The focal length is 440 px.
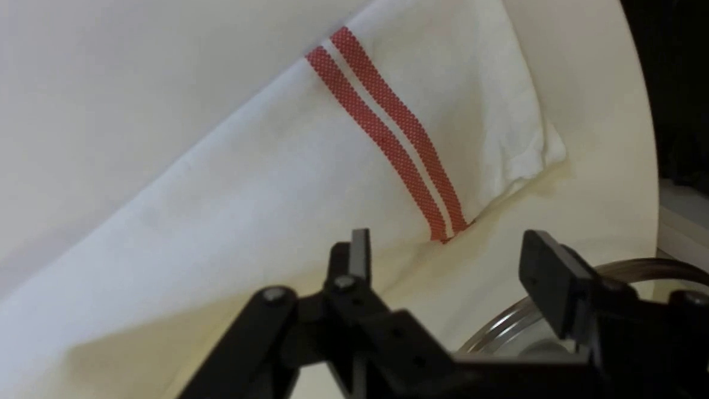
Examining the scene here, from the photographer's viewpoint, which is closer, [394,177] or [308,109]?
[308,109]

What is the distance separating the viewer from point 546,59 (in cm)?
24.6

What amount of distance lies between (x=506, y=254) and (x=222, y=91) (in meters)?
0.210

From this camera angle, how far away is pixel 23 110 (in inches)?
7.71

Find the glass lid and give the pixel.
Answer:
[508, 323]

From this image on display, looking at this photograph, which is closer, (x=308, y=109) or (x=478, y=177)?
(x=308, y=109)

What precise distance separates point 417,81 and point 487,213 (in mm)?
103

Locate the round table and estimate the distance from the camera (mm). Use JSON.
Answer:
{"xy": [608, 121], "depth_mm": 274}

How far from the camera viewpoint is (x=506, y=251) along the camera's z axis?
0.988ft

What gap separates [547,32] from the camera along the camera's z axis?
239mm

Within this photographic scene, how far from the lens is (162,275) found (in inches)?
9.29

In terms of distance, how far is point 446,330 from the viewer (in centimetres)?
32.0

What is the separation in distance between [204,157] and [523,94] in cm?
17.8

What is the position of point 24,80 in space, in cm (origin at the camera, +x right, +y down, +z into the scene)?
(-13.9, -5.0, 19.1)

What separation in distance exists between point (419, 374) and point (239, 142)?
0.167 meters

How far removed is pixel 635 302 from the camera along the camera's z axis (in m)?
0.116

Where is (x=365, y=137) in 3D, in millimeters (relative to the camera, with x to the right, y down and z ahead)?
(6, -33, 235)

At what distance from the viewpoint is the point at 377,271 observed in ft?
0.920

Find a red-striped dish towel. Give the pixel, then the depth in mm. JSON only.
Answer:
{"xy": [250, 186], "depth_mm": 233}
